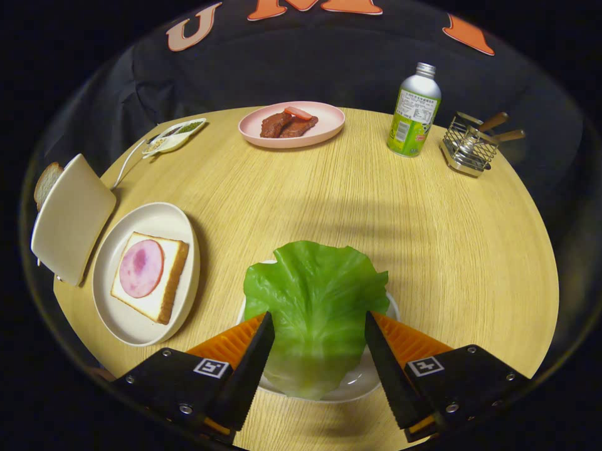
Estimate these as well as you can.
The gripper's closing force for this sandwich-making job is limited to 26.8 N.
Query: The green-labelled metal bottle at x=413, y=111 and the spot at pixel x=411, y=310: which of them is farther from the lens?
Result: The green-labelled metal bottle at x=413, y=111
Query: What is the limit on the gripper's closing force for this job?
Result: 26.8 N
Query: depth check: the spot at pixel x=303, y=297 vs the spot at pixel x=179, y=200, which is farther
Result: The spot at pixel x=179, y=200
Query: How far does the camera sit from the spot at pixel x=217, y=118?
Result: 461 mm
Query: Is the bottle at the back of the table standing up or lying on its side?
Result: Standing upright
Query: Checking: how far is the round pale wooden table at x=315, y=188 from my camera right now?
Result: 261 mm
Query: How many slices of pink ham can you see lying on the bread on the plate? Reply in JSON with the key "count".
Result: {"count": 1}
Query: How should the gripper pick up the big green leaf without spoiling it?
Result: Pinch it gently and lift slowly so that it doesn't tear or get crushed.
